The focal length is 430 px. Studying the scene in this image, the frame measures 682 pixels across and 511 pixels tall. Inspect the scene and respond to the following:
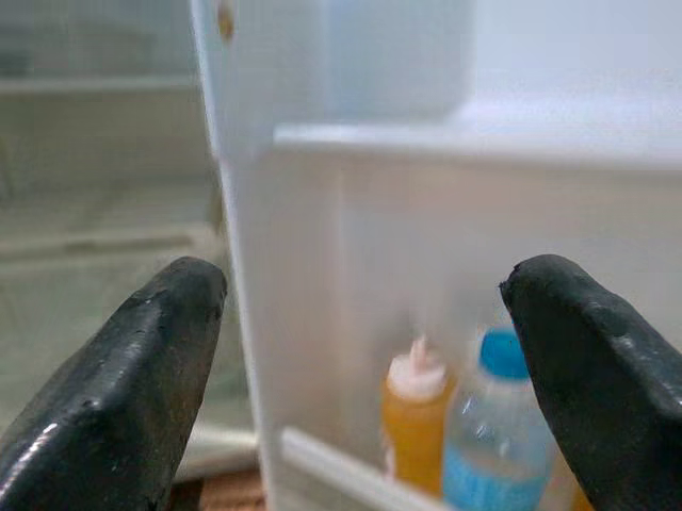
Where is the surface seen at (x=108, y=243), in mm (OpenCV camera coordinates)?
(-242, -7, 446)

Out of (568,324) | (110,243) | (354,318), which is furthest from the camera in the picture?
(110,243)

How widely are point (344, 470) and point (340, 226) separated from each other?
156 millimetres

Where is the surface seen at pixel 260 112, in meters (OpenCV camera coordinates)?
(-0.041, -0.072, 0.224)

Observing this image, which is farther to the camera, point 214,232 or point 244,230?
point 214,232

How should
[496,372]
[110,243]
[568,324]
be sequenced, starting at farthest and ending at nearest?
[110,243] > [496,372] > [568,324]

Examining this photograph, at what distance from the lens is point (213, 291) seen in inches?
3.68

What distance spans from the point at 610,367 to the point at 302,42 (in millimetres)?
216

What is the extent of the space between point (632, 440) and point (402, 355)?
0.21m

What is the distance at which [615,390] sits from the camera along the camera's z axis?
0.212ft

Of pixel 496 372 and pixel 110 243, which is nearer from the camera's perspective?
pixel 496 372

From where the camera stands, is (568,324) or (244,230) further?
(244,230)

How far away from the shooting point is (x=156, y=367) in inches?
2.49

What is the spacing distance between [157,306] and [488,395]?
7.21 inches

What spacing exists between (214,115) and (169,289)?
162mm

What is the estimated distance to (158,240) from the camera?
0.45m

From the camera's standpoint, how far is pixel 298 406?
296mm

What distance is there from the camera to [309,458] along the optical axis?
0.942 ft

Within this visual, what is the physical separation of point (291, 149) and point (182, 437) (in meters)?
0.18

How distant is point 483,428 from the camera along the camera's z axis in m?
0.21

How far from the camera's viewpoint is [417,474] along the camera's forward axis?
25.3 centimetres

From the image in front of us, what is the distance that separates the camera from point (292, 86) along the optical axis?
0.750ft

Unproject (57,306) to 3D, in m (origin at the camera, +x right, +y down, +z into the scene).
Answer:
(-0.308, 0.061, 0.464)
